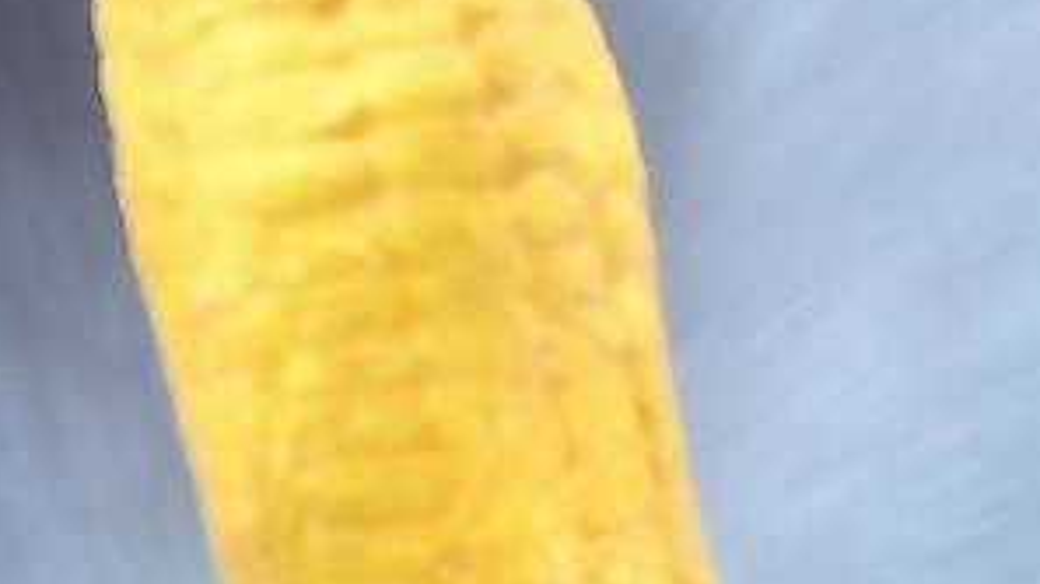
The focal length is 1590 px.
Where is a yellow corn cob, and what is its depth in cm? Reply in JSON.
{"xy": [372, 124], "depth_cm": 11.0}
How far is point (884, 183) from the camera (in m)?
0.216
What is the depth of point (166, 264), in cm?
11.7
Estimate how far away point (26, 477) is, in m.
0.199
